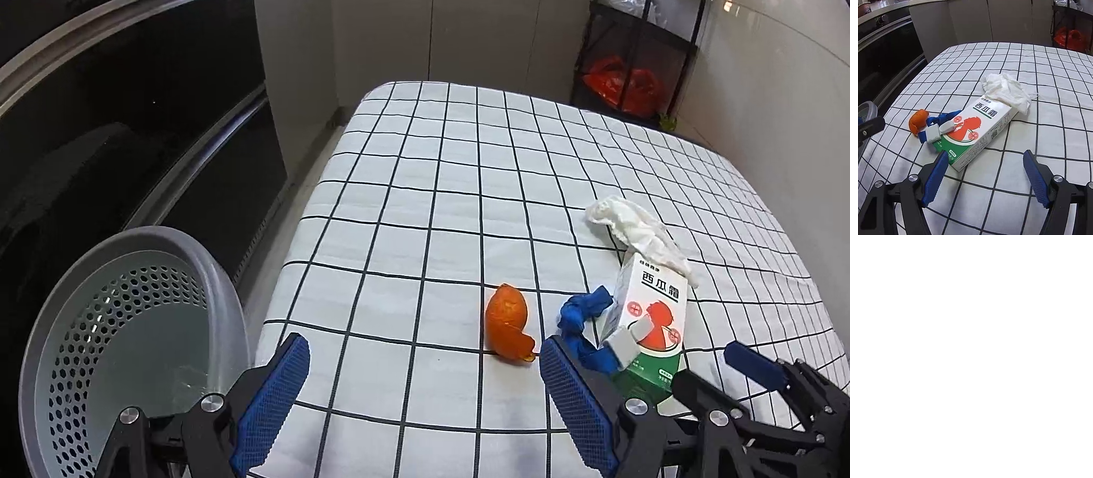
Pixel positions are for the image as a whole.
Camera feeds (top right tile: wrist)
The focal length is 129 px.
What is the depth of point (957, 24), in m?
0.911
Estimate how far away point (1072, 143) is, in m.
0.141
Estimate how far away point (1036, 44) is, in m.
0.905
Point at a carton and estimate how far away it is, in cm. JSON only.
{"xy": [981, 130], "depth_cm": 14.3}
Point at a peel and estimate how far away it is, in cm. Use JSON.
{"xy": [918, 121], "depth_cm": 18.4}
